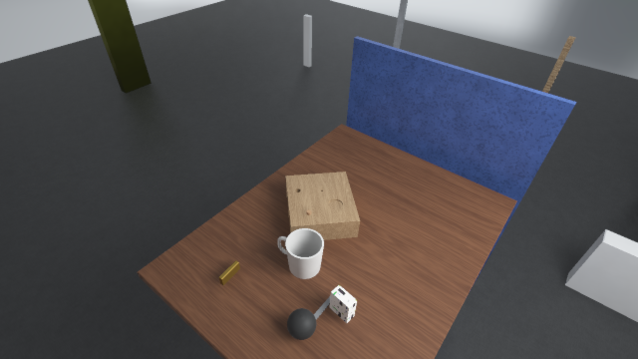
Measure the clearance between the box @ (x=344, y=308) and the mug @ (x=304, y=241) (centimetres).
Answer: ~8.5 centimetres
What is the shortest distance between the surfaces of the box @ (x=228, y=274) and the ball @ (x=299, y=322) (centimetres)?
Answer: ~20.0 centimetres
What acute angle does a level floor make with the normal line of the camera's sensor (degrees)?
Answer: ~42°
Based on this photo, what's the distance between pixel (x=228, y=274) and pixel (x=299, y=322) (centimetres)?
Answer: ~24.1 centimetres
